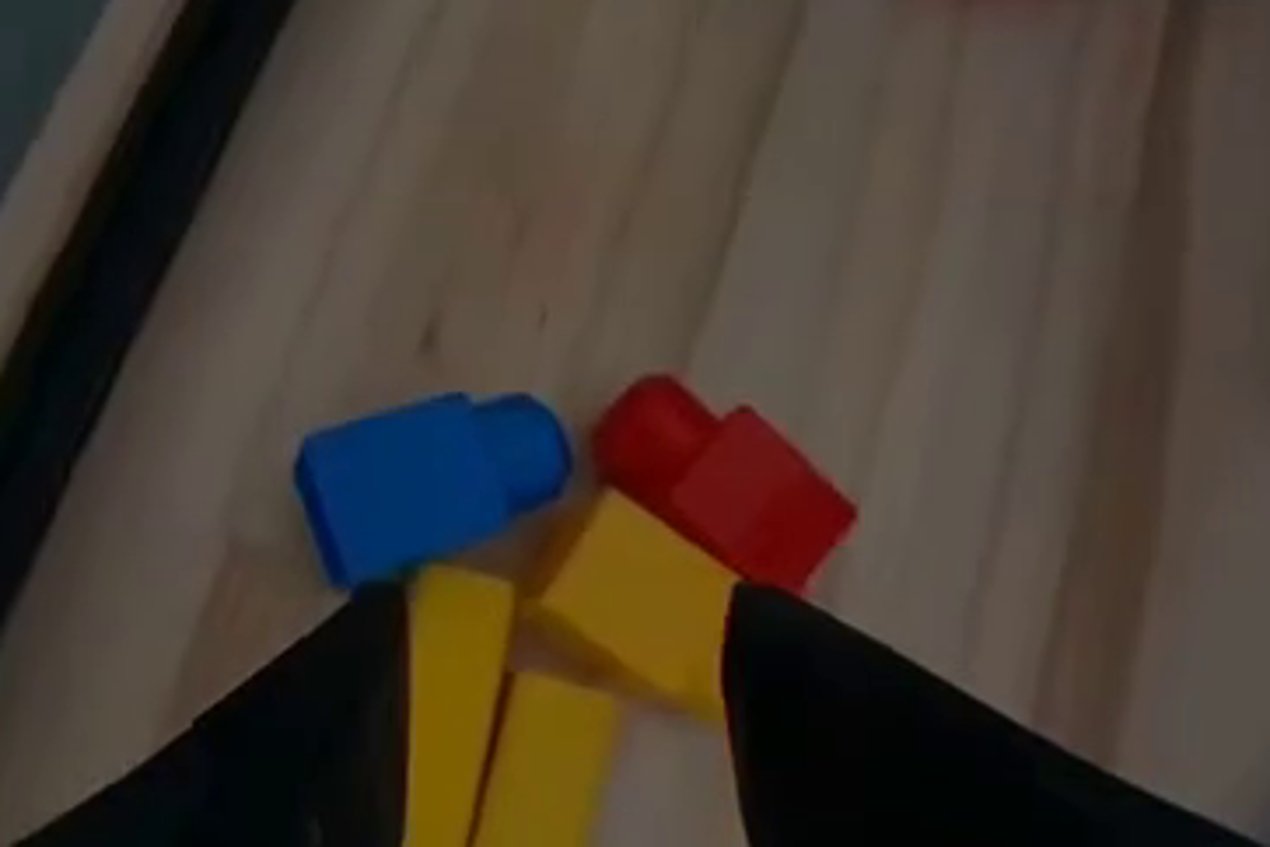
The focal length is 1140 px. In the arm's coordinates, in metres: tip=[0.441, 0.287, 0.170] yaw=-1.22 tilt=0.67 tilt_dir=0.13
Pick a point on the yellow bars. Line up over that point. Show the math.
Yellow bars: at (509, 803)
Going straight down, the gripper lands at: (409, 732)
Gap right in the image ~ 0.021 m
Gap up in the image ~ -0.016 m
Image right, in the arm's axes = (cos(yaw), sin(yaw)) = (cos(-1.22), sin(-1.22)) = (0.344, -0.939)
Image up, in the arm's axes = (-sin(yaw), cos(yaw)) = (0.939, 0.344)
Move = gap right * image right + gap up * image up = 0.021 * (0.344, -0.939) + (-0.016) * (0.939, 0.344) = (-0.008, -0.025) m
Target = tip + move = (0.441, 0.287) + (-0.008, -0.025) = (0.433, 0.262) m
Length of the move = sqrt((-0.008)**2 + (-0.025)**2) = 0.026 m
Lined up already (within 0.02 m)? 0.026 >= 0.02, so no
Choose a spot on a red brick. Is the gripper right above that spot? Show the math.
Red brick: at (729, 477)
Going straight down, the gripper lands at: (409, 732)
Gap right in the image ~ 0.069 m
Gap up in the image ~ 0.055 m
Image right, in the arm's axes = (cos(yaw), sin(yaw)) = (cos(-1.22), sin(-1.22)) = (0.344, -0.939)
Image up, in the arm's axes = (-sin(yaw), cos(yaw)) = (0.939, 0.344)
Move = gap right * image right + gap up * image up = 0.069 * (0.344, -0.939) + 0.055 * (0.939, 0.344) = (0.075, -0.046) m
Target = tip + move = (0.441, 0.287) + (0.075, -0.046) = (0.516, 0.241) m
Length of the move = sqrt(0.075**2 + (-0.046)**2) = 0.088 m
Lined up (within 0.02 m)? 0.088 >= 0.02, so no
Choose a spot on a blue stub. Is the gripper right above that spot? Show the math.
Blue stub: at (428, 477)
Going straight down, the gripper lands at: (409, 732)
Gap right in the image ~ 0.000 m
Gap up in the image ~ 0.051 m
Image right, in the arm's axes = (cos(yaw), sin(yaw)) = (cos(-1.22), sin(-1.22)) = (0.344, -0.939)
Image up, in the arm's axes = (-sin(yaw), cos(yaw)) = (0.939, 0.344)
Move = gap right * image right + gap up * image up = 0.000 * (0.344, -0.939) + 0.051 * (0.939, 0.344) = (0.048, 0.018) m
Target = tip + move = (0.441, 0.287) + (0.048, 0.018) = (0.489, 0.305) m
Length of the move = sqrt(0.048**2 + 0.018**2) = 0.051 m
Lined up (within 0.02 m)? 0.051 >= 0.02, so no
